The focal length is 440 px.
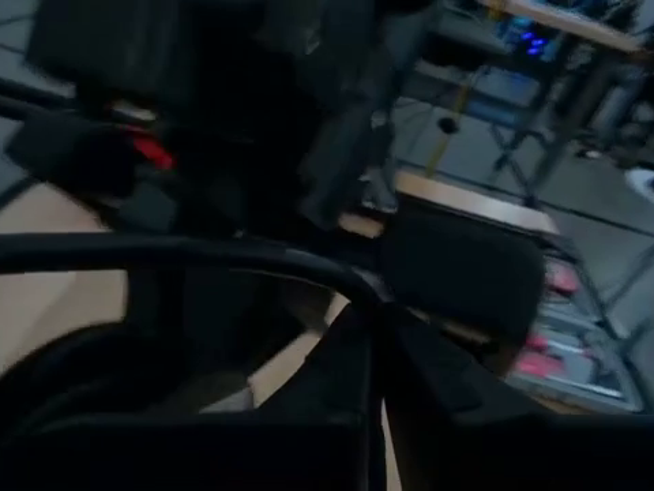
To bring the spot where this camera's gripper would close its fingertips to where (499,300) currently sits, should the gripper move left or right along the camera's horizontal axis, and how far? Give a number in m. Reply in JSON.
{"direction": "right", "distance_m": 0.026}

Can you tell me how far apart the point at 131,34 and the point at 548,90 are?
3091mm

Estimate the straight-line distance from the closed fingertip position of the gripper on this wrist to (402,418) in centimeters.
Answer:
3.0

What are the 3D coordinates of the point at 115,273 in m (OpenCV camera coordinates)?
(-0.211, 0.028, 0.443)

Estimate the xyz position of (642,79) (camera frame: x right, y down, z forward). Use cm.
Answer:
(250.8, -131.5, 344.9)

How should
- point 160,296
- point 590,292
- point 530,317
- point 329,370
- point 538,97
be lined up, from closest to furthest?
point 329,370, point 530,317, point 160,296, point 590,292, point 538,97

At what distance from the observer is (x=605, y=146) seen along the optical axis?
3.652 meters

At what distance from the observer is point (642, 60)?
3229mm

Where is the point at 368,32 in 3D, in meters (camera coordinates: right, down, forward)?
(0.014, -0.069, 0.144)

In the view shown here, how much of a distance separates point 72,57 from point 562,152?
283.6 cm

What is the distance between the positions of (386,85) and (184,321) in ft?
0.338

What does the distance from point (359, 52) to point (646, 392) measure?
0.517 meters

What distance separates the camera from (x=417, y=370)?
7.2 cm

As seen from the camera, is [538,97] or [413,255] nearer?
[413,255]

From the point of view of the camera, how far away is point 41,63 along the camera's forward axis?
8.8 centimetres

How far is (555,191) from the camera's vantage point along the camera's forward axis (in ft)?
9.358

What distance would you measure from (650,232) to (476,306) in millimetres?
3284

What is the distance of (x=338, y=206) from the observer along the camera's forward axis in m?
0.136

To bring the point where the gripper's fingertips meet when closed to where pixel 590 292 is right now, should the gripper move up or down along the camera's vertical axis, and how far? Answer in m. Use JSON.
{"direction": "down", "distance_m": 0.045}

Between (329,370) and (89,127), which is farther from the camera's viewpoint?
(89,127)

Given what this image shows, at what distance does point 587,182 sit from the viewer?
312.1cm

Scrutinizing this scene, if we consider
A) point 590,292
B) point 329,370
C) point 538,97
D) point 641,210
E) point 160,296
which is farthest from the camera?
point 641,210

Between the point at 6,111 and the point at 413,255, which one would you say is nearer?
the point at 413,255

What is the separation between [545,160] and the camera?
2537 mm

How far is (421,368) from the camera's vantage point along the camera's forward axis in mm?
71

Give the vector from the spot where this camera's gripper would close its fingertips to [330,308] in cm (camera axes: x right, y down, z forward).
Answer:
(-1.1, 0.2, 4.1)

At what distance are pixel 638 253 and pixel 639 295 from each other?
17.08 inches
